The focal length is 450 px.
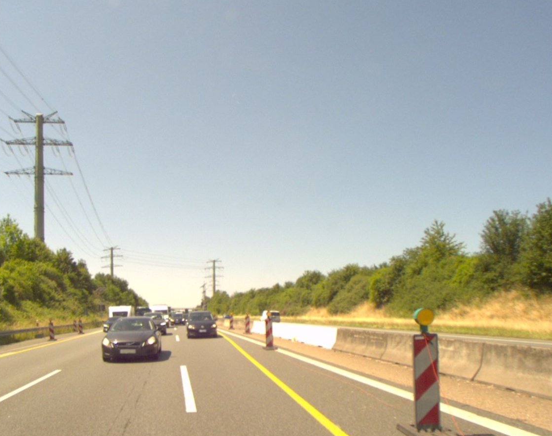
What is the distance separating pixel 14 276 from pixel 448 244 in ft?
168

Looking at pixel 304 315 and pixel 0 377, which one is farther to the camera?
pixel 304 315

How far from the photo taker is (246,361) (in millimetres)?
13714

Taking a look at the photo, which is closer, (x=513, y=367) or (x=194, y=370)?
(x=513, y=367)

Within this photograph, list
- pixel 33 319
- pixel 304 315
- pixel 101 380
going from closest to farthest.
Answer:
pixel 101 380 → pixel 33 319 → pixel 304 315

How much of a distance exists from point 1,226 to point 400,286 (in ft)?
174

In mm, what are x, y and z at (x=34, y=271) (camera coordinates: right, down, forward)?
(-30307, 6195, 51335)

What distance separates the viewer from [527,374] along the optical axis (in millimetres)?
8050

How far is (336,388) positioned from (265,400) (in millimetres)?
1997

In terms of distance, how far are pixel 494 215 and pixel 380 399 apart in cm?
4508

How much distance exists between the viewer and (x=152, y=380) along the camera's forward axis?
9.99 m

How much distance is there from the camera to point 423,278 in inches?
2240

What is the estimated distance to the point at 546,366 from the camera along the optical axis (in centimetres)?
782

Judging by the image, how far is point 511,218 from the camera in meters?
47.7

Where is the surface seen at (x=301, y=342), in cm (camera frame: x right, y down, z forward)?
(107, 577, 2049)

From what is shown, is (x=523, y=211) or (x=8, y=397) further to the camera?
(x=523, y=211)

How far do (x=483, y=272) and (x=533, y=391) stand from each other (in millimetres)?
43948

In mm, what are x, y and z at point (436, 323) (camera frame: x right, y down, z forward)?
(13644, 9514, 41607)

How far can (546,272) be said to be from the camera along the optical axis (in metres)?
39.7

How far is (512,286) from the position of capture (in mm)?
44696

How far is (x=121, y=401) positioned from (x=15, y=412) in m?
1.86

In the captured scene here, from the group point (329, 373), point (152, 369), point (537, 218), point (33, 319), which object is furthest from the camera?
point (537, 218)

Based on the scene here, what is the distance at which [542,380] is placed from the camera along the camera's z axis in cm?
782
